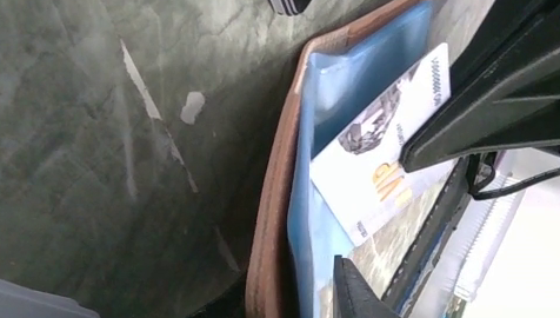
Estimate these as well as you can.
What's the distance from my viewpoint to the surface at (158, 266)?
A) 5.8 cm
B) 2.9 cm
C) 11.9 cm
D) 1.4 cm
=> C)
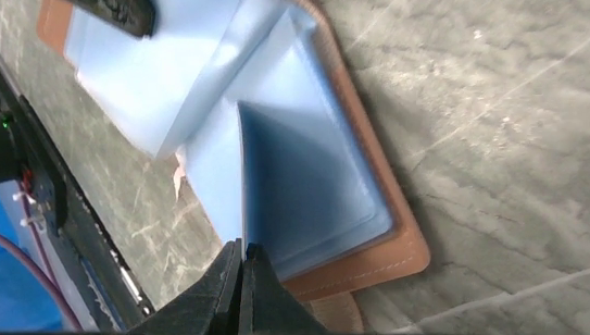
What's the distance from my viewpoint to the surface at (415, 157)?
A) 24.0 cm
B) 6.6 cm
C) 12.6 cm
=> C)
